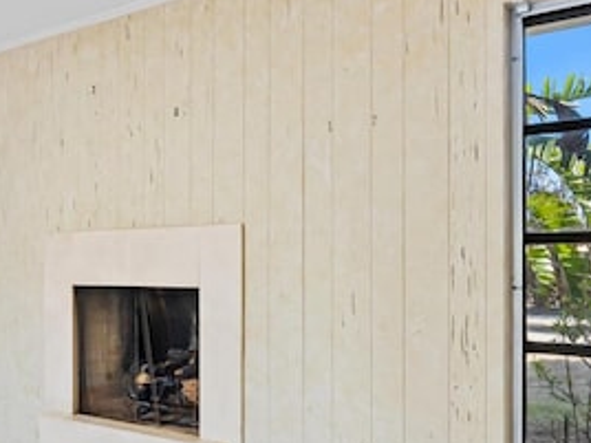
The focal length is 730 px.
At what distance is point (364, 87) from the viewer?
2.85m

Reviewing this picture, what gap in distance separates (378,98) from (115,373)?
212cm

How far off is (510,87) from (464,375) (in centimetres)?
102

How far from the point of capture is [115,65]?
12.4 feet

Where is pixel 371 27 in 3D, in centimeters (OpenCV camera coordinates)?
(29, -73, 286)

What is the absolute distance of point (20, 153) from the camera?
420cm

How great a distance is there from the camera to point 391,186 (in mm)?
2754

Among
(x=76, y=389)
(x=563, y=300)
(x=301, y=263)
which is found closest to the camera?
(x=563, y=300)

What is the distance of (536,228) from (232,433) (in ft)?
5.10

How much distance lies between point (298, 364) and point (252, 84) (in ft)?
3.97

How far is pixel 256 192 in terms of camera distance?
315 centimetres

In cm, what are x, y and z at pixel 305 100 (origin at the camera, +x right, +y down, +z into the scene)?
(4, -48, 302)

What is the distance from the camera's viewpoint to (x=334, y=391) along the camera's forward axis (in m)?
2.85

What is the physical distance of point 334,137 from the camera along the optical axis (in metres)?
2.92

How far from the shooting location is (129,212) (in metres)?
3.65

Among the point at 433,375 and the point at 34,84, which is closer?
the point at 433,375

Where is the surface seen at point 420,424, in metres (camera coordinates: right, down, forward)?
(0.46, 0.74, 2.62)

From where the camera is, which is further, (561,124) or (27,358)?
(27,358)

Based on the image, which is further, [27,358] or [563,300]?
[27,358]

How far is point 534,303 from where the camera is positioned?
2.51 m

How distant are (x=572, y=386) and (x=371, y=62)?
139 cm

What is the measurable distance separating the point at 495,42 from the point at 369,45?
0.50 meters

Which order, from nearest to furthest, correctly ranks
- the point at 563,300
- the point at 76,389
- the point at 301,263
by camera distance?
the point at 563,300, the point at 301,263, the point at 76,389
